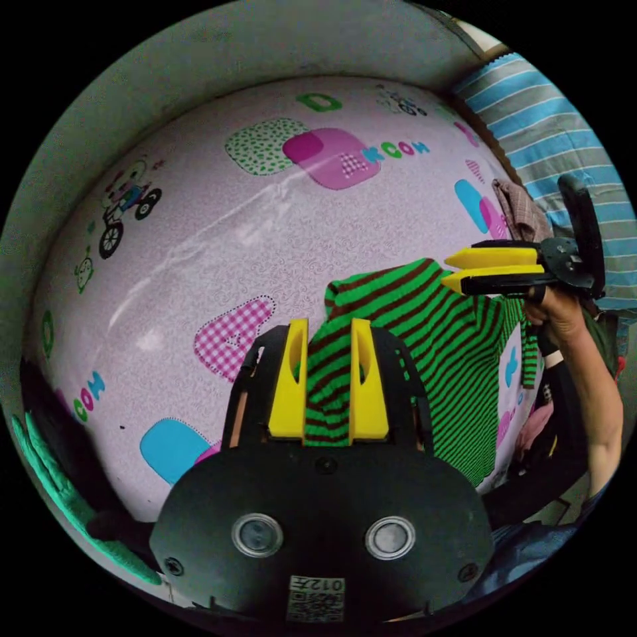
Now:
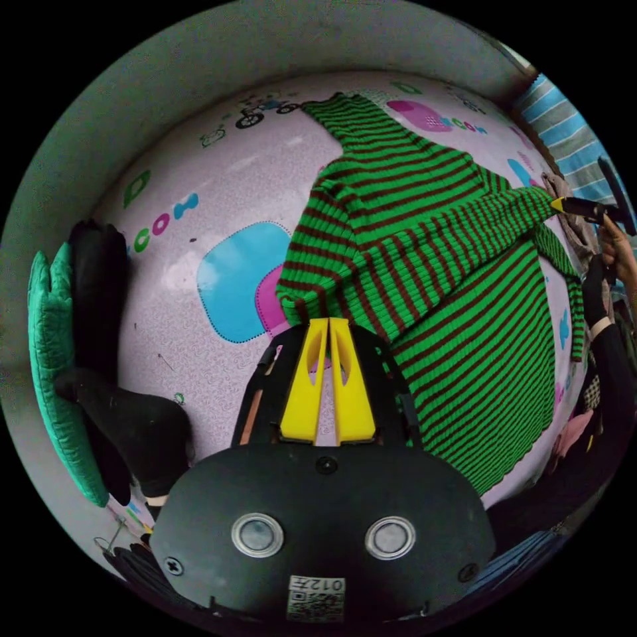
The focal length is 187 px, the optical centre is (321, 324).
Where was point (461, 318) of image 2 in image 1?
hidden
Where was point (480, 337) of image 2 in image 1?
hidden
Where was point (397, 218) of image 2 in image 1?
hidden
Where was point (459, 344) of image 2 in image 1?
hidden
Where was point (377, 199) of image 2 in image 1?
hidden
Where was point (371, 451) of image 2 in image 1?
on the gripper
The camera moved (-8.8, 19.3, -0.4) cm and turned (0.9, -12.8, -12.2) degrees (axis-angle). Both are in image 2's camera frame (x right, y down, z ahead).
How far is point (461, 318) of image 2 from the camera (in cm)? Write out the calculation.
Same point in image 1: hidden, so can't triangulate
Depth ≈ 18.3 cm
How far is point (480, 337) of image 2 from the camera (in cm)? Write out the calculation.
Same point in image 1: hidden, so can't triangulate
Depth ≈ 18.3 cm
